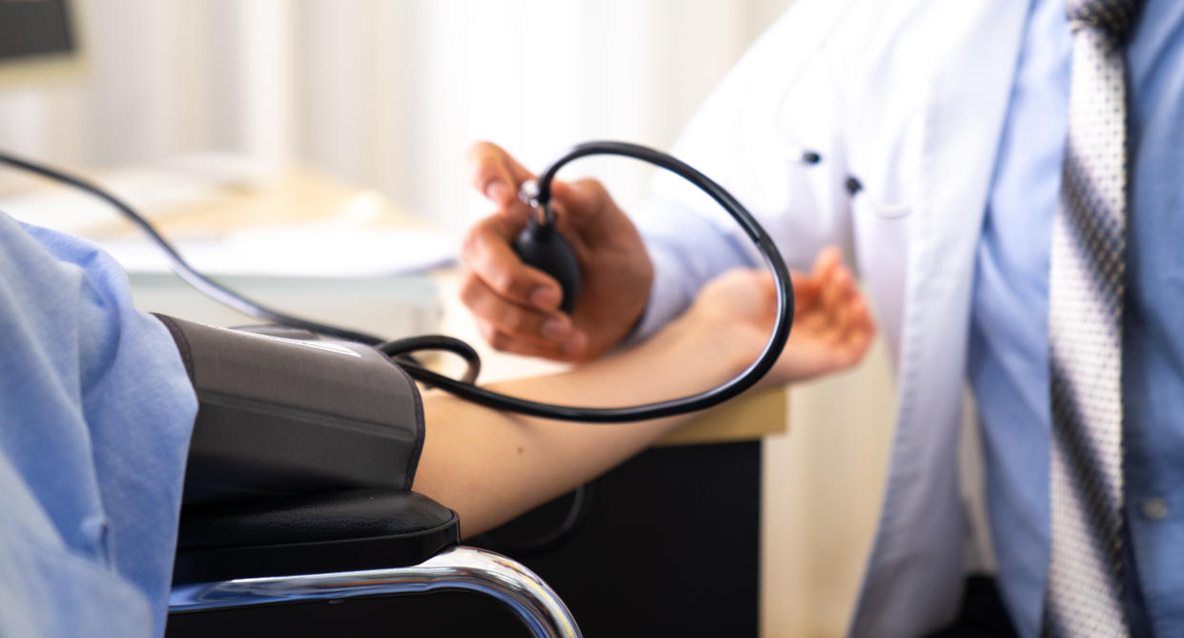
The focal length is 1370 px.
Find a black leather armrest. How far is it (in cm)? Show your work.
Position in the image: (311, 534)
Edge pixels: (177, 545), (458, 522)
Span in the image = √((458 − 177)² + (545 − 522)²) = 282 px
Real span ≈ 15.7 cm
Depth = focal length × real span ÷ span in the image = 1370 × 15.7 ÷ 282 = 76.3 cm
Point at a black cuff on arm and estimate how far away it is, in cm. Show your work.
Position in the image: (294, 415)
Edge pixels: (199, 398), (421, 433)
Span in the image = √((421 − 199)² + (433 − 398)²) = 225 px
Real span ≈ 13.1 cm
Depth = focal length × real span ÷ span in the image = 1370 × 13.1 ÷ 225 = 79.8 cm
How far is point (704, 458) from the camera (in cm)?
114.1
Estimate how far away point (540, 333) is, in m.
1.12
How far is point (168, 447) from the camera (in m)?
0.74
